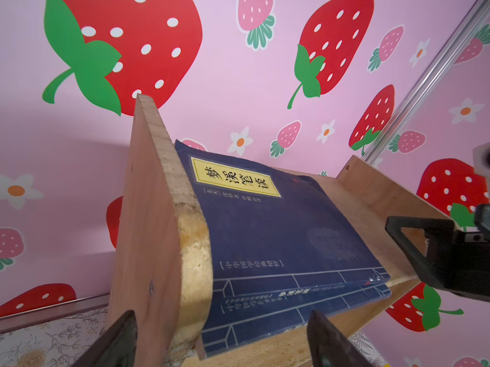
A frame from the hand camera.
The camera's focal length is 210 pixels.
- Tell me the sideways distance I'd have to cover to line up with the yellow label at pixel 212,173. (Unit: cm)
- Left by 0.8 centimeters.
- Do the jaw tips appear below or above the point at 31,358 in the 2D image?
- Above.
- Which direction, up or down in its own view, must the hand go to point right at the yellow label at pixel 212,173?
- Up.
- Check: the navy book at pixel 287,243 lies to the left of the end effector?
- No.
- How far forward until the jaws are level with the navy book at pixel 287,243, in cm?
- 7.1 centimeters.
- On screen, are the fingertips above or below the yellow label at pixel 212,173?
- Below.
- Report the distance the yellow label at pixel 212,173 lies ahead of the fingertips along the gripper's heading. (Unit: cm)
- 11.4 centimeters.
